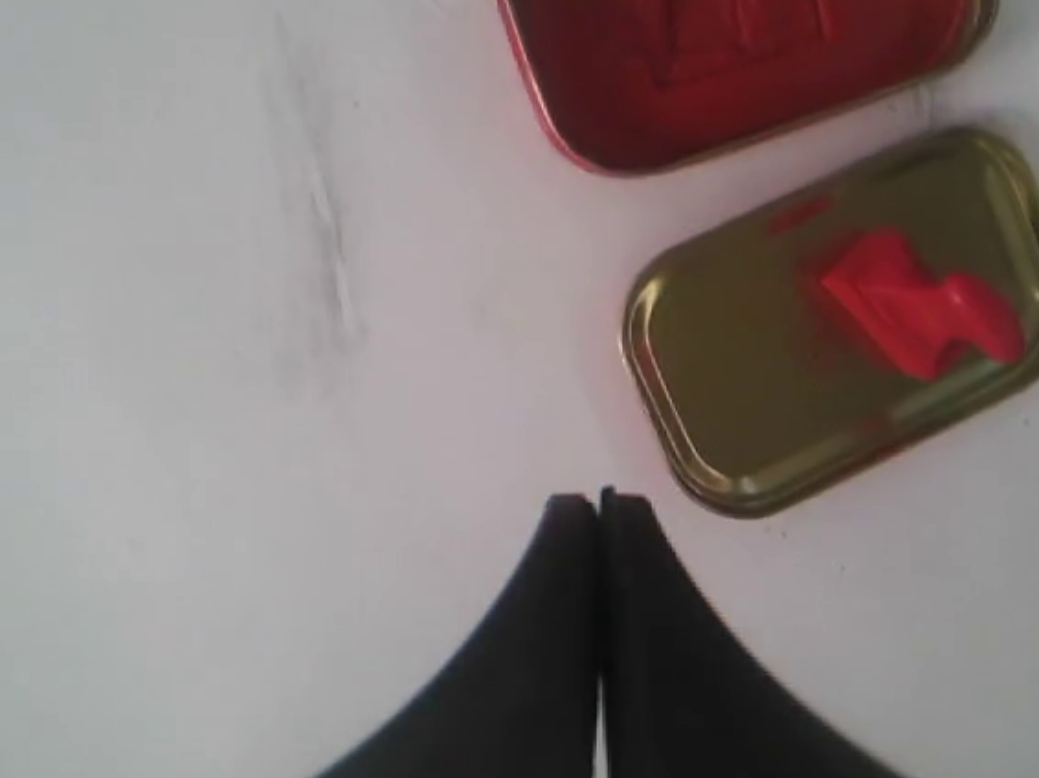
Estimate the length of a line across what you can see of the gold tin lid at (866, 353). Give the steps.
Real span ≈ 8.3 cm
Edge pixels: (794, 195), (908, 444)
Span in pixels = √((908 − 794)² + (444 − 195)²) = 274 px
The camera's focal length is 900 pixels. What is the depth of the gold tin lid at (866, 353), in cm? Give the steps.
Distance from the camera = focal length × real span / span in pixels = 900 × 8.3 / 274 = 27.3 cm
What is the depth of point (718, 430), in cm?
26.5
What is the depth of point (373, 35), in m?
0.240
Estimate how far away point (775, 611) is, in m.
0.274
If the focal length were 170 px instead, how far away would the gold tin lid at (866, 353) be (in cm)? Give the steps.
Distance from the camera = focal length × real span / span in pixels = 170 × 8.3 / 274 = 5.1 cm
